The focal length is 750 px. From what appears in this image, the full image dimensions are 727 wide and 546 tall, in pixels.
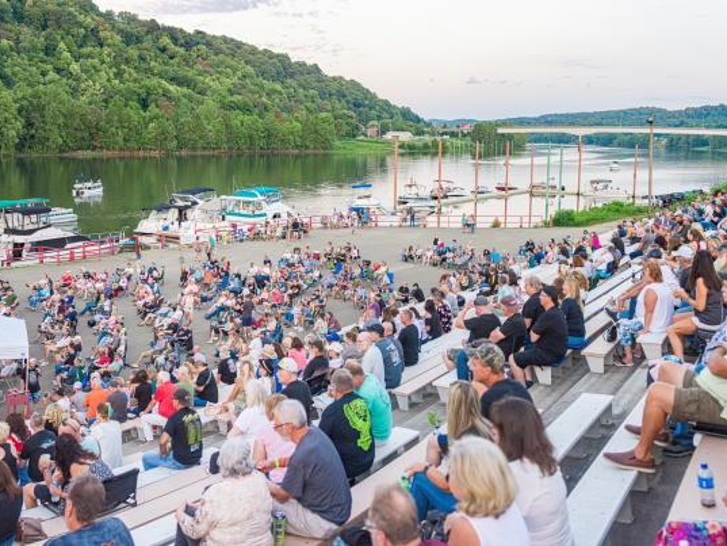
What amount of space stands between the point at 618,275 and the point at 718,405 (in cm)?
1058

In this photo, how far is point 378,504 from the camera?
3.39m

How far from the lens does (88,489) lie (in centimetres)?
413

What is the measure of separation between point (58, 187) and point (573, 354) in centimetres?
7180

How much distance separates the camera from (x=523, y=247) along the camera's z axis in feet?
92.9

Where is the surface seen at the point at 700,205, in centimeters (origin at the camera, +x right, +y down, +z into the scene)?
(1110, -223, 2486)

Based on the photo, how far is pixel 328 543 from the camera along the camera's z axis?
192 inches

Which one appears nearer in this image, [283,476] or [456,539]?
[456,539]

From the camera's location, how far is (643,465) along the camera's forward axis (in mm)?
5478

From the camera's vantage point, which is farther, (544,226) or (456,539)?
(544,226)

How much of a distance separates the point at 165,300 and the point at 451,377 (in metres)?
14.7

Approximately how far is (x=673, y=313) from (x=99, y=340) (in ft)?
40.9

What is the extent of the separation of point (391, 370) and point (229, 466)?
4.39 metres

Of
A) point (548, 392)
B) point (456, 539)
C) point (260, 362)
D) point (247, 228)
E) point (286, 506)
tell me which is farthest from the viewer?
point (247, 228)

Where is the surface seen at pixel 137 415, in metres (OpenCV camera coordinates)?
(-3.16, 1.98, 10.50)

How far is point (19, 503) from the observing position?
18.6 feet

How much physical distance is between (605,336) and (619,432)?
10.8ft

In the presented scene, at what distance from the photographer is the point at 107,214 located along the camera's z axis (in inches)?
2232

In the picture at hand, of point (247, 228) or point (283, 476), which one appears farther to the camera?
point (247, 228)

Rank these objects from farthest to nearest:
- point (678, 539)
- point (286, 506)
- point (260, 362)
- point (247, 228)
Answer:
point (247, 228)
point (260, 362)
point (286, 506)
point (678, 539)

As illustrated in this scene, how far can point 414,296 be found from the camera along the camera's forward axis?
17.3m

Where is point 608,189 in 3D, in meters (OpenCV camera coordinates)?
(25.88, -8.87, 79.68)

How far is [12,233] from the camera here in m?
33.6
